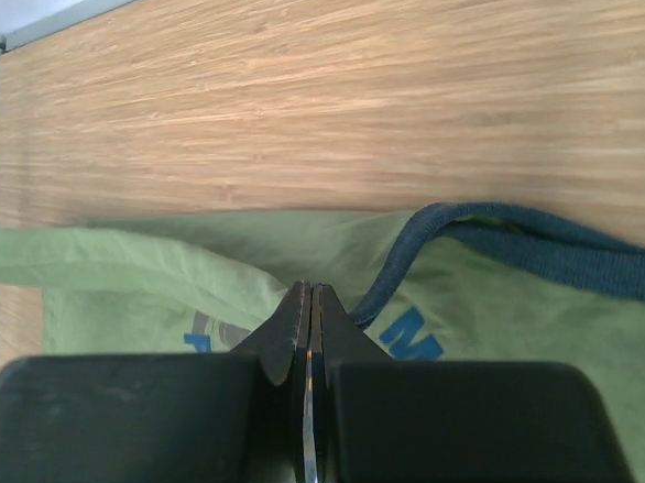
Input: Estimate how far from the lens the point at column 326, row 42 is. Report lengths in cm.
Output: 25 centimetres
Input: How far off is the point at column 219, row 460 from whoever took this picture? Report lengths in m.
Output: 0.03 metres
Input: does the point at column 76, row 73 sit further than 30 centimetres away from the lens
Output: yep
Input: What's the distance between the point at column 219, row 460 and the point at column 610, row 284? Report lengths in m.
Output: 0.18 metres
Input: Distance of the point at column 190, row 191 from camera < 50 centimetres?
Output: yep
